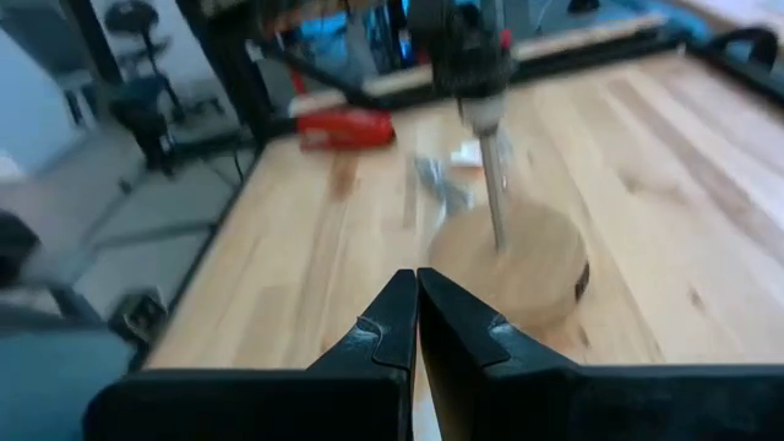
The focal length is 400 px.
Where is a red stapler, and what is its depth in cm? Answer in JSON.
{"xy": [355, 129], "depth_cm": 63.4}
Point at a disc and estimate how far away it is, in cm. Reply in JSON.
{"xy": [527, 279], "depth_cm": 33.1}
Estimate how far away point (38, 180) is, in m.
3.315
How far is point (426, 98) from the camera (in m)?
0.706
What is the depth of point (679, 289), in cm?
32.4
